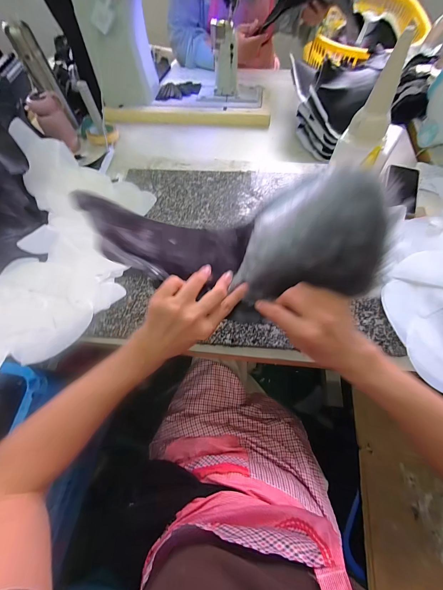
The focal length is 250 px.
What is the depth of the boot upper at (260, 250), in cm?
32.1
